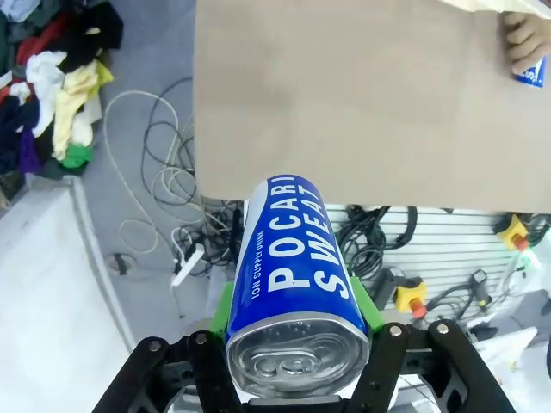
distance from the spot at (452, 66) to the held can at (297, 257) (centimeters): 44
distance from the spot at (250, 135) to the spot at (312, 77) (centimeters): 12
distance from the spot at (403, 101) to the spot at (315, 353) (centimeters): 41
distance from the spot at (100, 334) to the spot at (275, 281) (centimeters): 204
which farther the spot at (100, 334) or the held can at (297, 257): spot at (100, 334)
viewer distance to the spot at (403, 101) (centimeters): 41
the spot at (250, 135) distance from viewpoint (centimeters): 43
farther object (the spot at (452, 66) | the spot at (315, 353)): spot at (452, 66)
